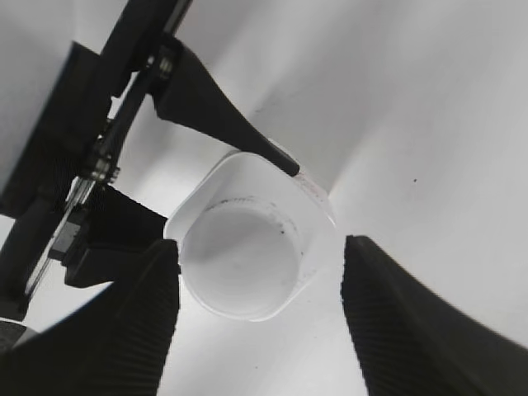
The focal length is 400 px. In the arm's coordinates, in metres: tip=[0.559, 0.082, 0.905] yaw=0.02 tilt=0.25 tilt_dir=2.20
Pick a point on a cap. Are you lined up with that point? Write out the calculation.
Cap: pixel (238, 259)
Going straight down, the gripper lands at: (265, 256)
Offset right in the image ≈ -0.008 m
Offset up in the image ≈ -0.002 m
Image right, in the arm's axes = (cos(yaw), sin(yaw)) = (cos(0.02), sin(0.02)) = (1.000, 0.020)
Image up, in the arm's axes = (-sin(yaw), cos(yaw)) = (-0.020, 1.000)
Move = offset right × image right + offset up × image up = -0.008 × (1.000, 0.020) + (-0.002) × (-0.020, 1.000) = (-0.008, -0.002) m
Target = tip + move = (0.559, 0.082) + (-0.008, -0.002) = (0.551, 0.080) m
Distance to move = √((-0.008)² + (-0.002)²) = 0.008 m
Lined up (within 0.02 m)? 0.008 < 0.02, so yes
